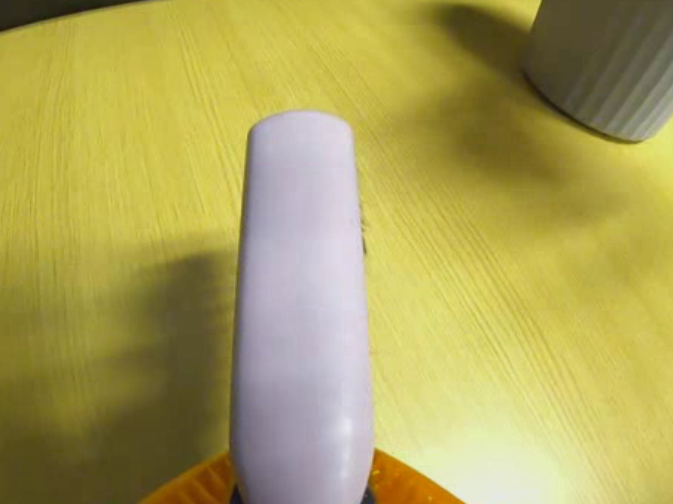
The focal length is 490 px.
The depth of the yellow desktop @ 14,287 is 23.9 centimetres.
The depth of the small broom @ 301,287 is 12.7 centimetres.
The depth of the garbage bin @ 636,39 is 30.5 centimetres.
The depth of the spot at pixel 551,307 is 28.2 centimetres.
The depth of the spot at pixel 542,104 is 41.5 centimetres.
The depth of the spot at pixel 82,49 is 38.0 centimetres.
